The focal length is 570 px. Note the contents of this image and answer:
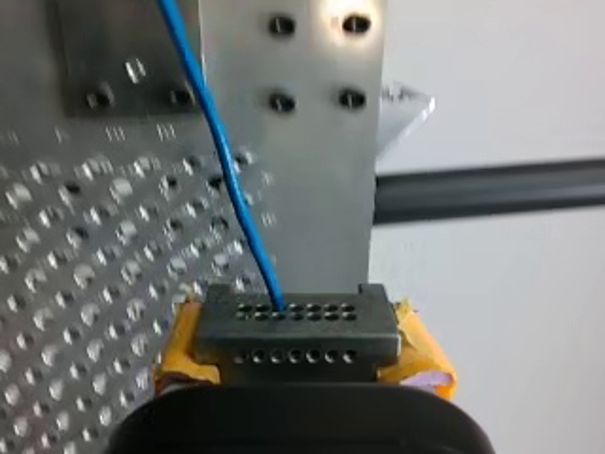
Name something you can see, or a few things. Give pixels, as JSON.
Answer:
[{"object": "cable", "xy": [229, 178]}]

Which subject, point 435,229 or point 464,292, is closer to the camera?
point 435,229

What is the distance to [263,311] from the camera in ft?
0.392

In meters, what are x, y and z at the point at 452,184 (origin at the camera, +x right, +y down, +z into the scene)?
(0.080, -0.023, 0.309)

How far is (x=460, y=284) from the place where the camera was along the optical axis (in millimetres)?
338

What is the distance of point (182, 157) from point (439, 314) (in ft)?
0.619

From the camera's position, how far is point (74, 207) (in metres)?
0.236

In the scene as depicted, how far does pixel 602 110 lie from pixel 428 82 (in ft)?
0.349

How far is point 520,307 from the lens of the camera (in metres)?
0.355

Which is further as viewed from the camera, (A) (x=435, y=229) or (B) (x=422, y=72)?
(A) (x=435, y=229)

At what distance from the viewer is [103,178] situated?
0.769 ft

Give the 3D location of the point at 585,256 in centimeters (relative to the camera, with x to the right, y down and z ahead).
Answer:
(17.0, 1.8, 34.9)

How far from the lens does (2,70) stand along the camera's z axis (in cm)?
21.1

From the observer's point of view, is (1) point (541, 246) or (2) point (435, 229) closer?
(2) point (435, 229)

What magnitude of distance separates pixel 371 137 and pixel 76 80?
12.3 cm

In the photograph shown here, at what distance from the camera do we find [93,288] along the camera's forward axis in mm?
252

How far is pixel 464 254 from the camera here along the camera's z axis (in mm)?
329

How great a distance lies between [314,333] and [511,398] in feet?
1.064
